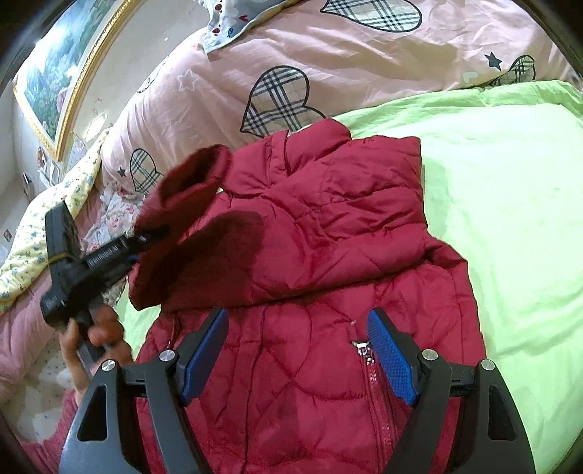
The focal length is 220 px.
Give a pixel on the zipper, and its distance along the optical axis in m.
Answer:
(364,350), 0.164 m

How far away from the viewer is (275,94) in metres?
0.372

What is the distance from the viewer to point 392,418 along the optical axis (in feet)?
0.388

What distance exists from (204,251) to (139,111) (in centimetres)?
46.9

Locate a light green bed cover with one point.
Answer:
(503, 204)

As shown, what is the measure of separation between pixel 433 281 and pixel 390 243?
53mm

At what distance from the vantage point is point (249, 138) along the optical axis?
0.461 m

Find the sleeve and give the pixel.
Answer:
[190,190]

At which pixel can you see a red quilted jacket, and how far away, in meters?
(328, 263), 0.215 meters

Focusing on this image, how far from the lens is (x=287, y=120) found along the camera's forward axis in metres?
0.423

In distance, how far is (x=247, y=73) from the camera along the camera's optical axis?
338 millimetres

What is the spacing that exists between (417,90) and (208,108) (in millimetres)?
440

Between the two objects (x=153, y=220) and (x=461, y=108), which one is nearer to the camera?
(x=153, y=220)

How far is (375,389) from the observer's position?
140 mm

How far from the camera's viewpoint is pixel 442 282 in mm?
155

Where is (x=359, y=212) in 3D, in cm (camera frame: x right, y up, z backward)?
(6.8, 3.9, -22.8)

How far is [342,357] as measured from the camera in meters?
0.170

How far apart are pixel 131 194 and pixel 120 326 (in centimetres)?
63.5

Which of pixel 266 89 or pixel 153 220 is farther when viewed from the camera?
pixel 266 89

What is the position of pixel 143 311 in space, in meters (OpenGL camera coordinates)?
(-0.363, -0.148, -0.437)

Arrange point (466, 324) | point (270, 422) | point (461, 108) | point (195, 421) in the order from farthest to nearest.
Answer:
point (461, 108) > point (195, 421) > point (270, 422) > point (466, 324)
